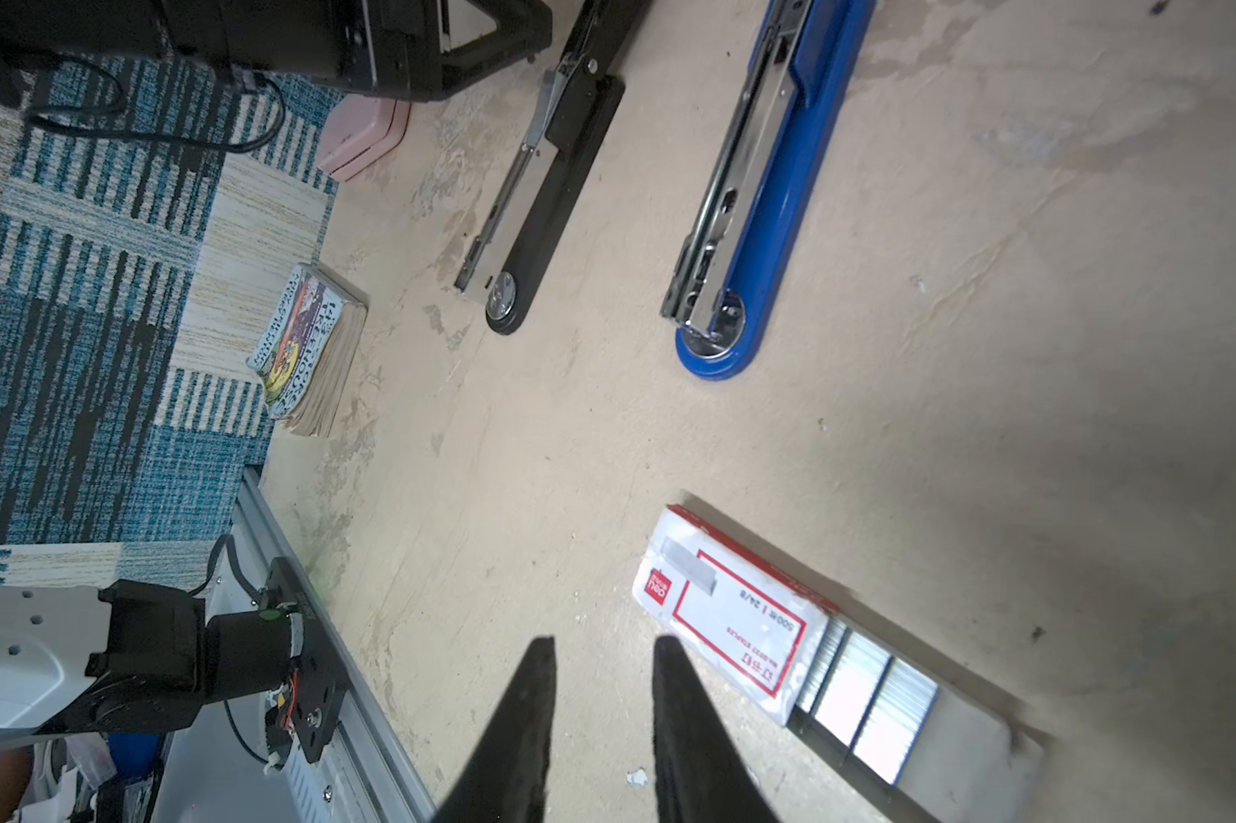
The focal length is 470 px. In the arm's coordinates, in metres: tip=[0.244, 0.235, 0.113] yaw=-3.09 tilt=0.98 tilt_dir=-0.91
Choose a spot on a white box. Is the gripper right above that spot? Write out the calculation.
White box: at (752, 620)
Spot straight below the gripper: (765, 617)
Offset right in the picture ≈ -0.004 m
Offset up in the picture ≈ -0.001 m
Picture right, in the arm's axes = (cos(yaw), sin(yaw)) = (cos(-3.09), sin(-3.09)) = (-0.999, -0.052)
Picture up, in the arm's axes = (-sin(yaw), cos(yaw)) = (0.052, -0.999)
Move = offset right × picture right + offset up × picture up = -0.004 × (-0.999, -0.052) + (-0.001) × (0.052, -0.999) = (0.004, 0.001) m
Goal = tip + move = (0.244, 0.235) + (0.004, 0.001) = (0.248, 0.236) m
Length of the move = √(0.004² + 0.001²) = 0.004 m
Lined up (within 0.02 m)? 0.004 < 0.02, so yes
